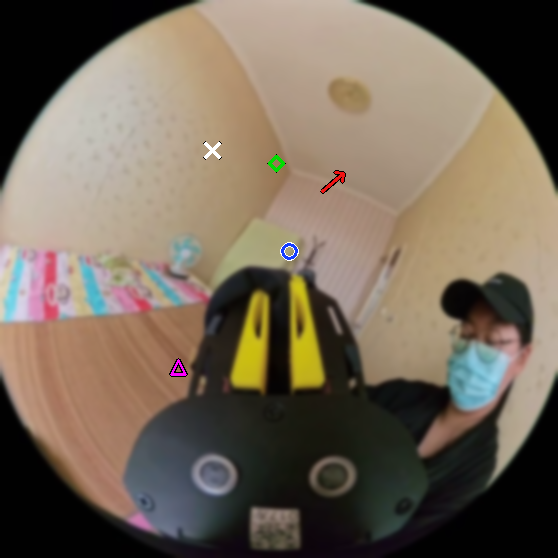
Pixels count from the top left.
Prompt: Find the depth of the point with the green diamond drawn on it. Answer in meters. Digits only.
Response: 2.22

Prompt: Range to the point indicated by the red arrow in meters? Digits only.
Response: 2.10

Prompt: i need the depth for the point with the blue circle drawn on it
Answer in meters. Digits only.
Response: 2.32

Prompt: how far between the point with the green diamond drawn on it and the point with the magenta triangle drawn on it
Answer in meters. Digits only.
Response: 2.85

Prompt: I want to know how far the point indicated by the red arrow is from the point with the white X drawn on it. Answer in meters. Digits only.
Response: 1.90

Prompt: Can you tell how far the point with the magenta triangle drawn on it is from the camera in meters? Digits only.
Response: 0.62

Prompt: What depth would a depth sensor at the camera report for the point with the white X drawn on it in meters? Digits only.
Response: 1.27

